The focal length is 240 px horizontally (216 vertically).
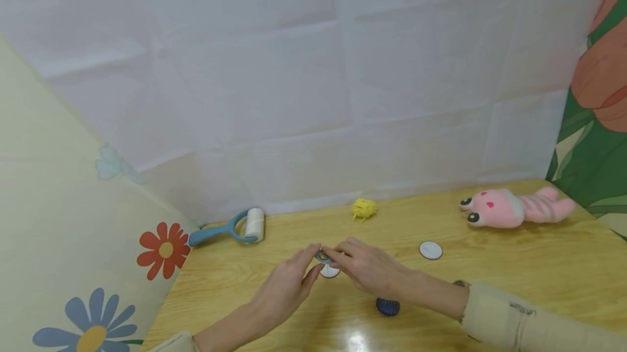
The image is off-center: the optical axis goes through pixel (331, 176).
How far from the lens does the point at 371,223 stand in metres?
0.633

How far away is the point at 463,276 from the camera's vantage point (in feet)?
1.592

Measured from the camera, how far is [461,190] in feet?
2.209

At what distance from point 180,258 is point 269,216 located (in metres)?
0.246

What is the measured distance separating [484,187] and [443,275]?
1.068 ft

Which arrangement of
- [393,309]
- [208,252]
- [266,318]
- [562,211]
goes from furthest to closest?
[208,252]
[562,211]
[393,309]
[266,318]

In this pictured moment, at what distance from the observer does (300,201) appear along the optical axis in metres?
0.693

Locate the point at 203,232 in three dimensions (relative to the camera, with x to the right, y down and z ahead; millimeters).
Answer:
(-346, 168, 644)

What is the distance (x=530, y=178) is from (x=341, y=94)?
22.55 inches

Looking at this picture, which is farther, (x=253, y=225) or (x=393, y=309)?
(x=253, y=225)

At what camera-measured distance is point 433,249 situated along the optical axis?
0.542 m

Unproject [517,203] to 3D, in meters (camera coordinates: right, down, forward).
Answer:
(0.415, 0.066, 0.532)

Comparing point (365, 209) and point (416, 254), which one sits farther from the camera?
point (365, 209)

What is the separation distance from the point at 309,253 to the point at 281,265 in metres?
0.048

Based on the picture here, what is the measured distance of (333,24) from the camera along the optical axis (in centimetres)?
40.2

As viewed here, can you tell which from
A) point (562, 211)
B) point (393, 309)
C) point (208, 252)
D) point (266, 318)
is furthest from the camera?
point (208, 252)

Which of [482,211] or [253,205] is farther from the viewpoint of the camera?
[253,205]

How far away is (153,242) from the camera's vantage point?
0.544 metres

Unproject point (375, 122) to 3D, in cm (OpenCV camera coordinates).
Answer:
(9.8, -13.5, 54.4)

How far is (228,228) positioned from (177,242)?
12.8 cm

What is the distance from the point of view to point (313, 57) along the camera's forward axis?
443mm

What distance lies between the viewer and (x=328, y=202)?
692 mm

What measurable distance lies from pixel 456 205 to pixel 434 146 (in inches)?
7.64
